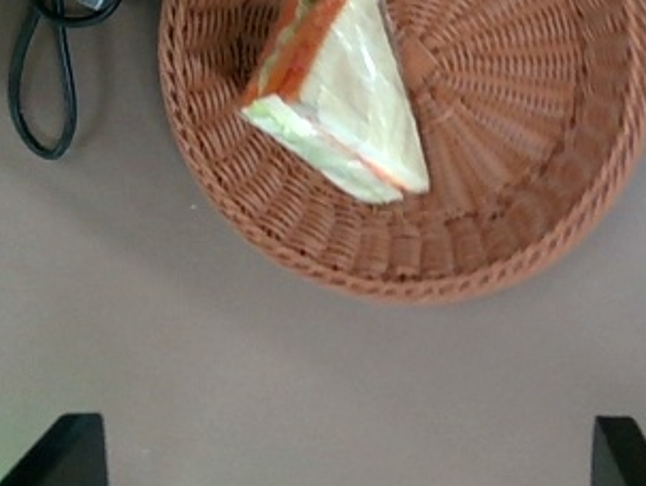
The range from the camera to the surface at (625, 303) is 562 millimeters.
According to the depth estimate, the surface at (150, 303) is 633 millimeters from the camera.
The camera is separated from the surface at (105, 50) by 563 millimeters.
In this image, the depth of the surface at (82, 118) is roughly 586 millimeters.
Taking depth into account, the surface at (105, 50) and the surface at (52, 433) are 459 millimeters apart.
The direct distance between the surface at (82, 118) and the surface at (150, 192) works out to 69 millimeters.
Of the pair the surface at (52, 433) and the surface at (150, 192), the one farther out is the surface at (150, 192).
